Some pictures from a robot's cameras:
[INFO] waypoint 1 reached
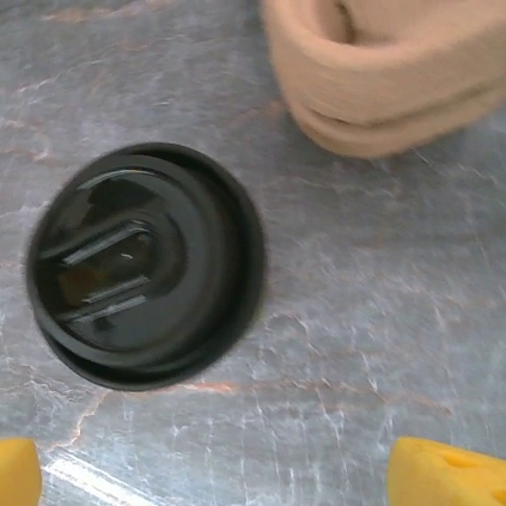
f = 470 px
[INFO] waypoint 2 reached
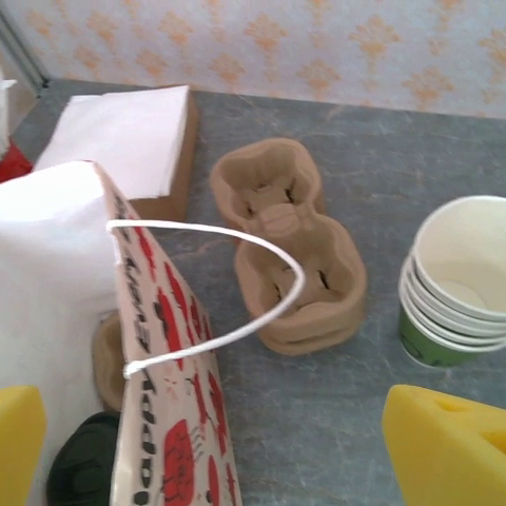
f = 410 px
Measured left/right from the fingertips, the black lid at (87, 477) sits 8.6 cm left.
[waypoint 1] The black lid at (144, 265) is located 7.6 cm from the end effector's fingertips.
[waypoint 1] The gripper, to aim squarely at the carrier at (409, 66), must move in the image up.
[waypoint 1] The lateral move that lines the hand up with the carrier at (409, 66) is 6.6 cm right.
